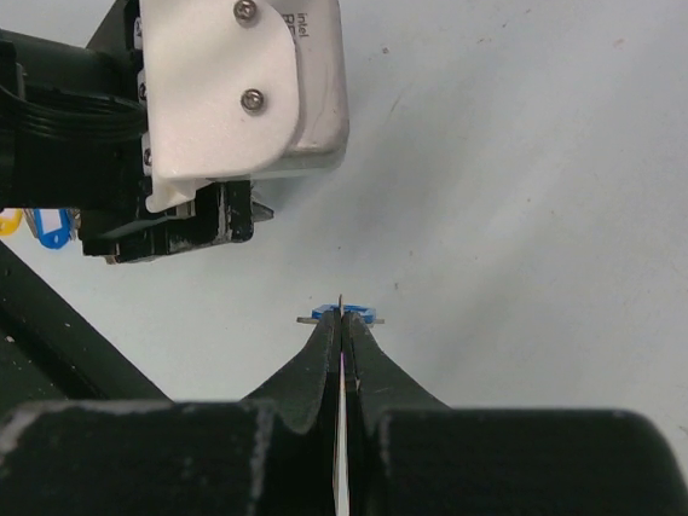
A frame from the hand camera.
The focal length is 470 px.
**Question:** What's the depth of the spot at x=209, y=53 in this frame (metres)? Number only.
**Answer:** 0.103

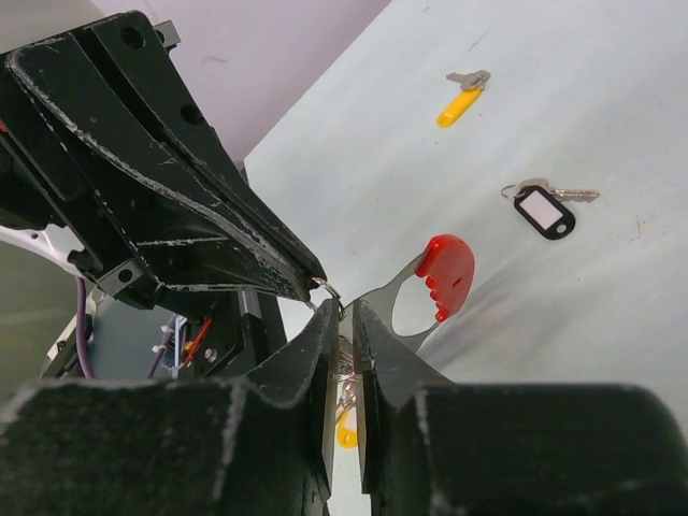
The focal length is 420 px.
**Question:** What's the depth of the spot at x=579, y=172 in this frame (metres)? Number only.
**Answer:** 0.268

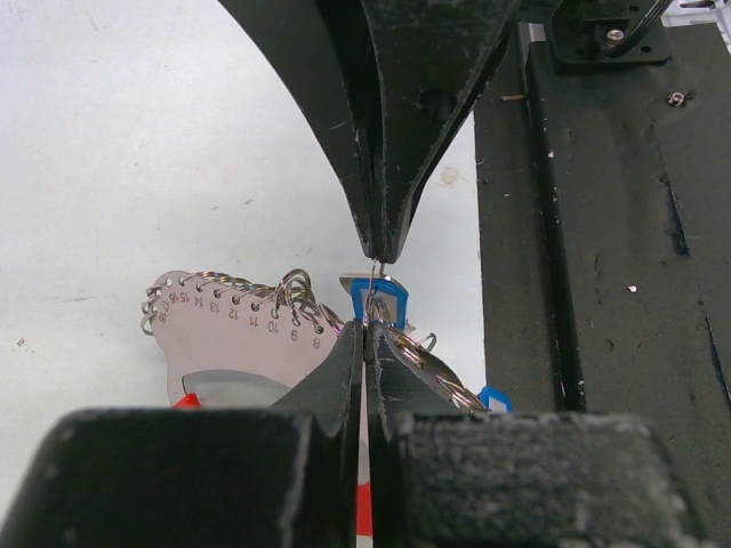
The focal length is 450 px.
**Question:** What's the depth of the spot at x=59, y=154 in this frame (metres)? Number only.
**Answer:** 0.301

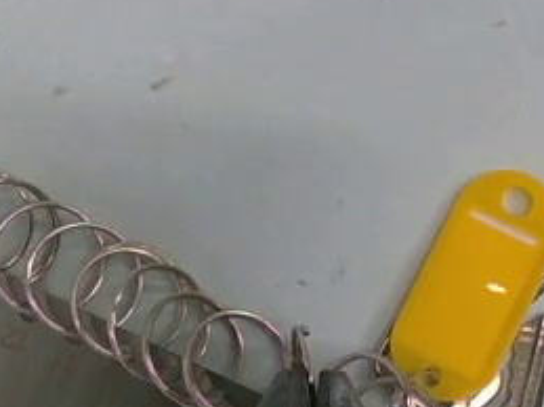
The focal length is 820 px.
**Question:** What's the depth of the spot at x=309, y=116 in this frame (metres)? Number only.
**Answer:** 0.171

